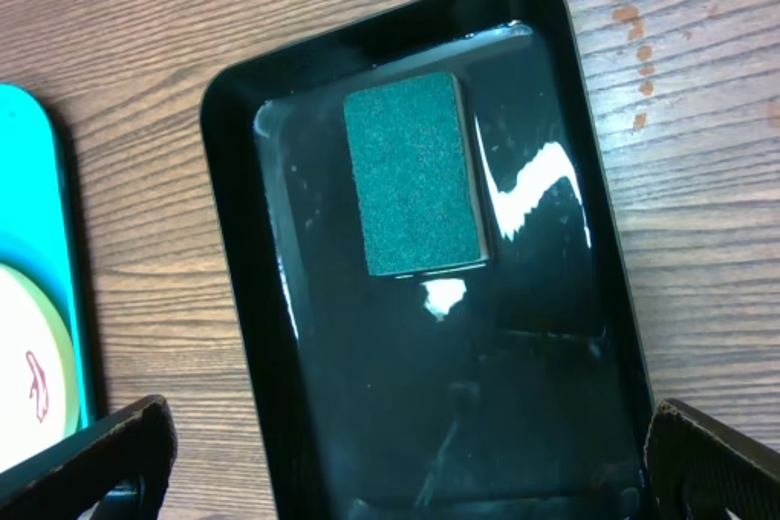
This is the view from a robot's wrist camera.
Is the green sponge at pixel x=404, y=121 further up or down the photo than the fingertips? up
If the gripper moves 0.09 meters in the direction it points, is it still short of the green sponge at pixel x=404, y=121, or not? yes
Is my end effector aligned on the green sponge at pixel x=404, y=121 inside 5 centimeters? yes
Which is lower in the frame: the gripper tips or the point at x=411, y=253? the gripper tips
